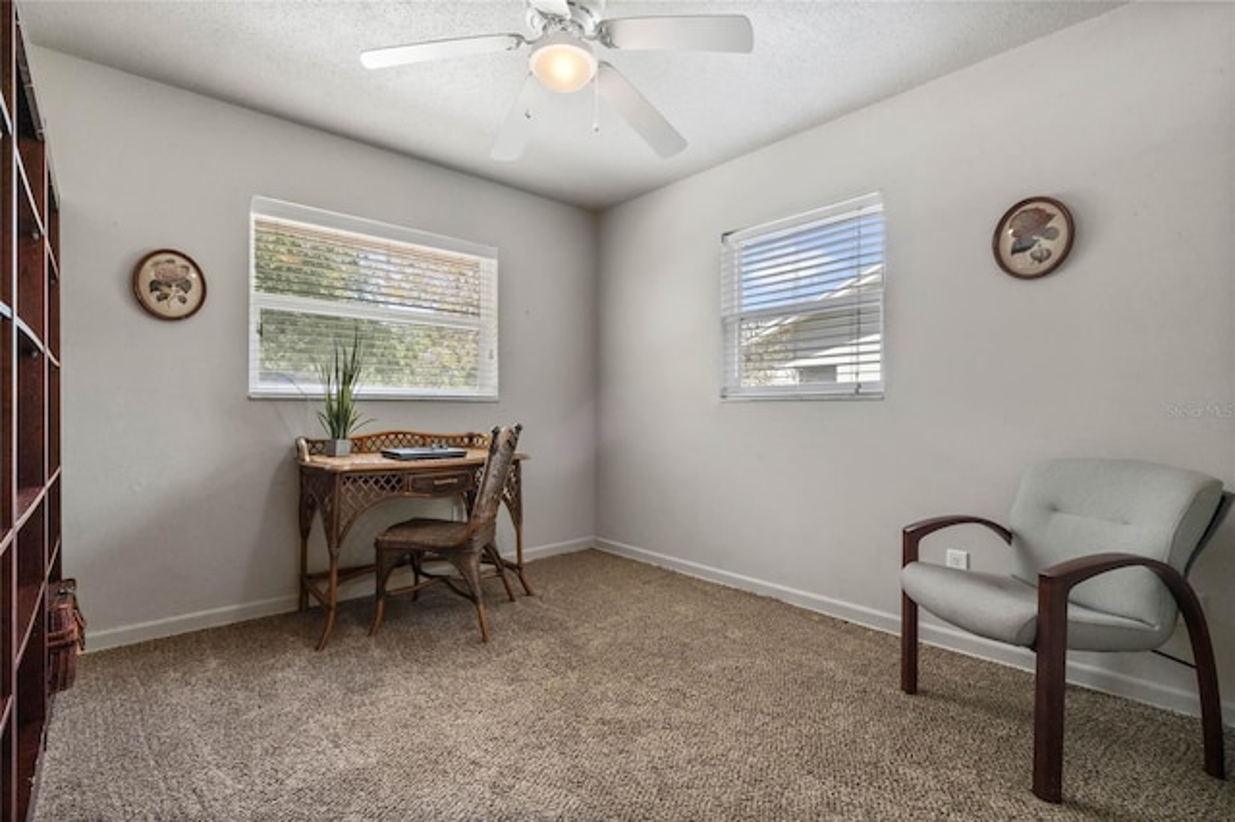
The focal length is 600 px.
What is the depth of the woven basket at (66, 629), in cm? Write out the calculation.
Endpoints: (64, 579), (66, 690)
Real span ≈ 34.0 cm
Apparent span = √((66 - 64)² + (690 - 579)²) = 111 px
Distance = focal length · real span / apparent span = 600 · 34.0 / 111 = 183.8 cm
